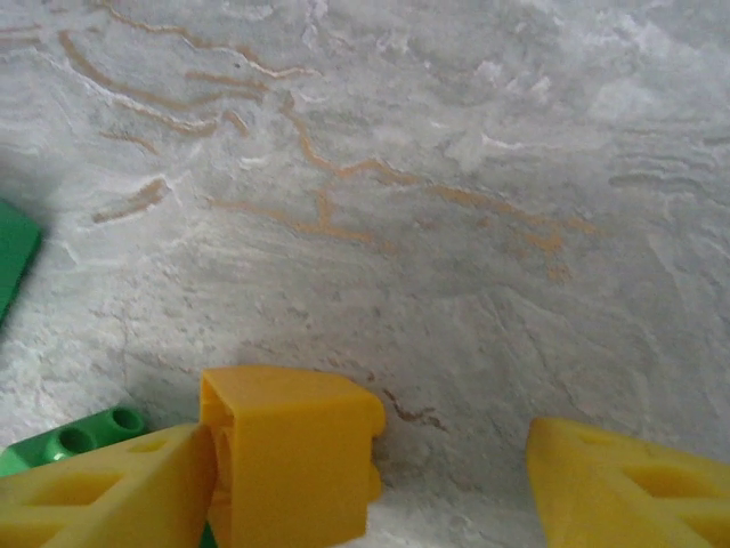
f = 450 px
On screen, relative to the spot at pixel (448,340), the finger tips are lower.
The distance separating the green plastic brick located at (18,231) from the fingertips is 0.103 meters.
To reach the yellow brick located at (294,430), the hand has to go left.
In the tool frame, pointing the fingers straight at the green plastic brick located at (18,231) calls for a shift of 0.090 meters to the left and 0.034 meters up.
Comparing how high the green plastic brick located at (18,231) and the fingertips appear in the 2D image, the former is higher.
